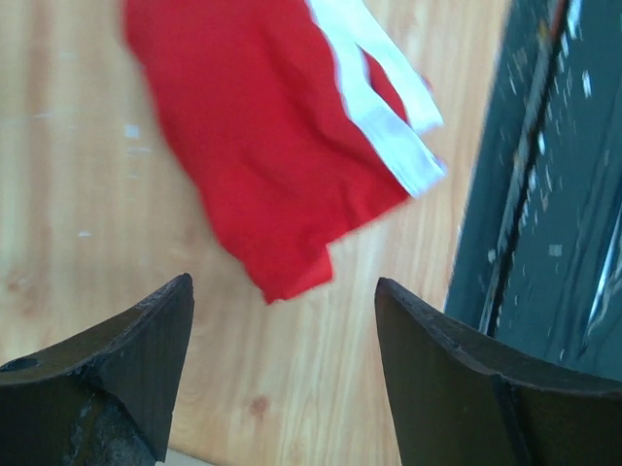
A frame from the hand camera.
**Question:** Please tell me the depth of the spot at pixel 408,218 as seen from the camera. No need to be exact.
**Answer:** The estimated depth of the spot at pixel 408,218 from the camera is 27 cm.

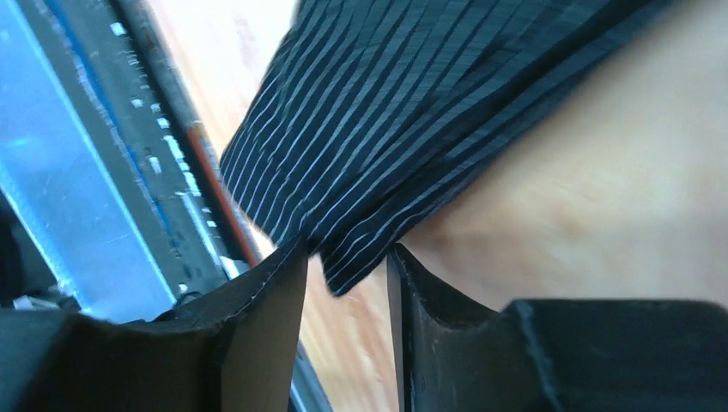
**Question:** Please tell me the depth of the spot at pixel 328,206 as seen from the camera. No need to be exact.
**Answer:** The estimated depth of the spot at pixel 328,206 from the camera is 15 cm.

